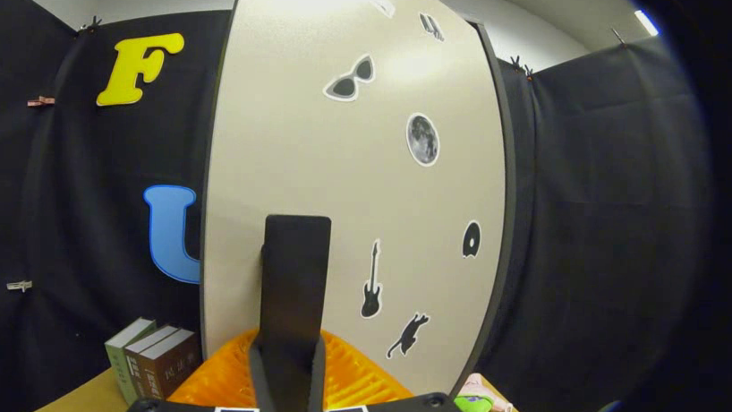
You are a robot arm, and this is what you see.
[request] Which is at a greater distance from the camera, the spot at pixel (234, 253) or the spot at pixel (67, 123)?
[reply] spot at pixel (67, 123)
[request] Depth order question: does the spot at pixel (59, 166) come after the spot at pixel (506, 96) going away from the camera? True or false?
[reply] True
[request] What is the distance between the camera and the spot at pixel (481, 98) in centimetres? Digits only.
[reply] 32.9
